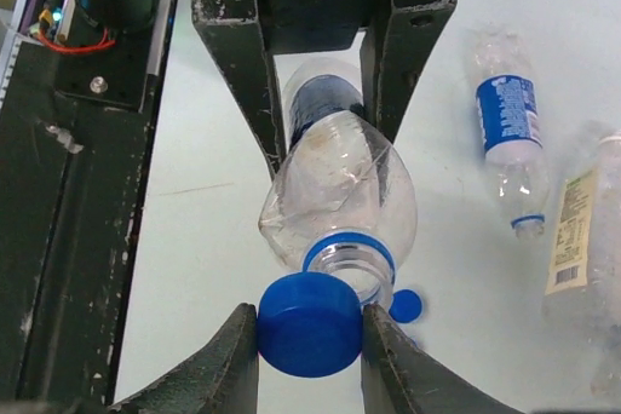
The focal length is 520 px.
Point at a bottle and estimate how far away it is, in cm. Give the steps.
Location: (499, 63)
Edge pixels: (483, 139), (539, 131)
Span in the image = √((539 − 483)² + (139 − 131)²) = 57 px
Actual span ≈ 5.5 cm
Depth = focal length × actual span / span in the image = 520 × 5.5 / 57 = 50.2 cm
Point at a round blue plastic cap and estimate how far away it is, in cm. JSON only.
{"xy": [406, 305], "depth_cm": 47.2}
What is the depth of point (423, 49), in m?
0.186
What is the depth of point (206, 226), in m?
0.449
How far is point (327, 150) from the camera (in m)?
0.207
